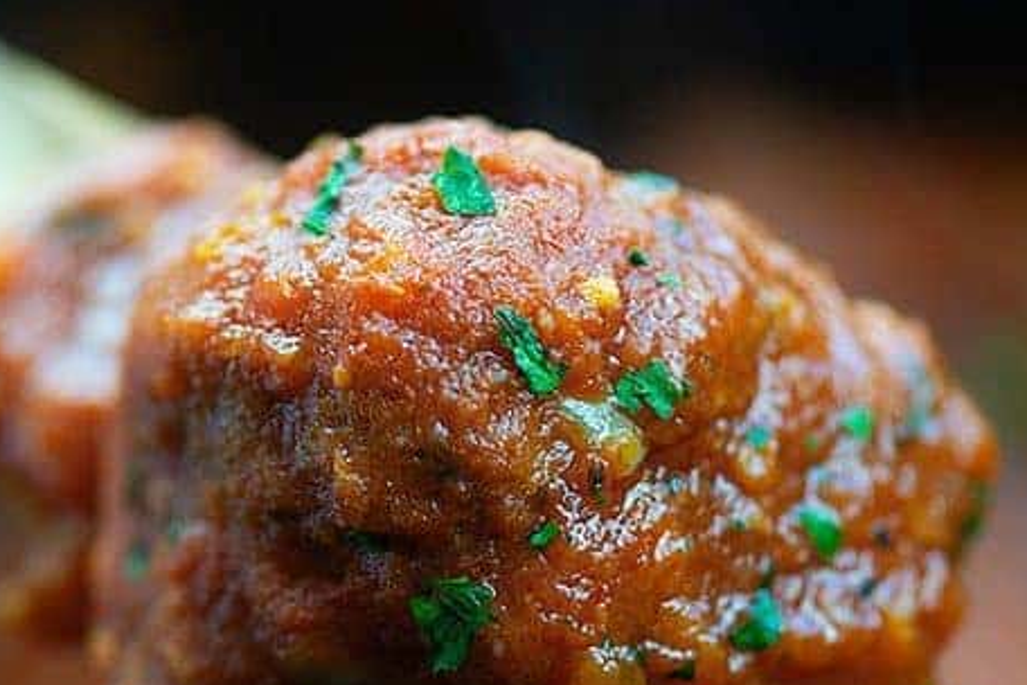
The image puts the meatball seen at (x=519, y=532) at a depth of 16 centimetres.
